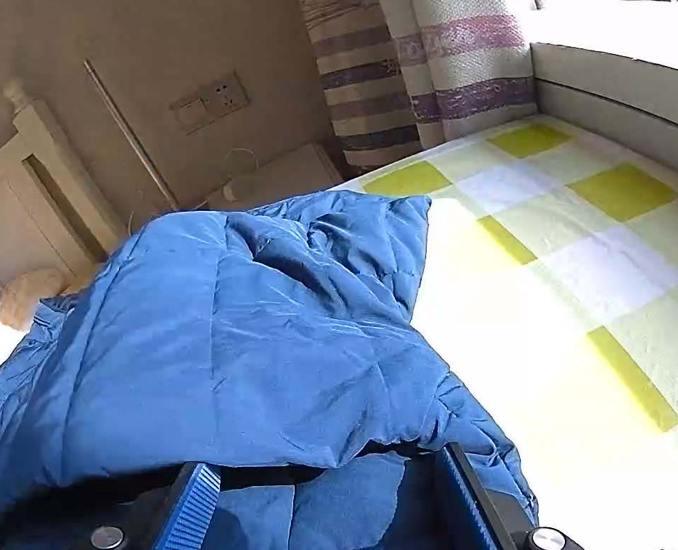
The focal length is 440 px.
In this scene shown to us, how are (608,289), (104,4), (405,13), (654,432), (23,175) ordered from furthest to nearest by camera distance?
1. (23,175)
2. (104,4)
3. (405,13)
4. (608,289)
5. (654,432)

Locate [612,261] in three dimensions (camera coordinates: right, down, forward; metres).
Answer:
(0.133, -0.011, 0.186)

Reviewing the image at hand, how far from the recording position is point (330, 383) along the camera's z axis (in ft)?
0.46

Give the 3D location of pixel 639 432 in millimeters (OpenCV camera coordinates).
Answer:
(104, 49, 118)

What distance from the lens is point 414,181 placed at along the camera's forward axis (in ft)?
1.07

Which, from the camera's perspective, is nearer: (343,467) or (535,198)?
(343,467)

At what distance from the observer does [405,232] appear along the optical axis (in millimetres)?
234

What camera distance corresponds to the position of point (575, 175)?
0.843 ft

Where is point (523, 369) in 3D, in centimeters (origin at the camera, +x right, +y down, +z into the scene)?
(7.3, 3.5, 16.1)

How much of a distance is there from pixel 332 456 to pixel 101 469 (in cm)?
7.2

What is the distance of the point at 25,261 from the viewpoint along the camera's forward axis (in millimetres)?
995

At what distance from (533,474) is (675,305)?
102mm

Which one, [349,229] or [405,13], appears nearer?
[349,229]

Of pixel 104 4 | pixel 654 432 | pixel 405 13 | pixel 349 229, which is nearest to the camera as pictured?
pixel 654 432

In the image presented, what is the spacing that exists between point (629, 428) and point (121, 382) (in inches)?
6.98

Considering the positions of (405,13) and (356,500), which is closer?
(356,500)

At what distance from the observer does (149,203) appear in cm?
103.8

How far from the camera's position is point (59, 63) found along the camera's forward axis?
81.4 centimetres

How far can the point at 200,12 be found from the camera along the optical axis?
84.0 cm

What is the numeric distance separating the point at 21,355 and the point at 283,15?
0.88m

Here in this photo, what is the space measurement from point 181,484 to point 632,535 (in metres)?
0.13

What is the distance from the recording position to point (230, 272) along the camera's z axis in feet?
0.64

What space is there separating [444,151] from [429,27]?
0.360 ft
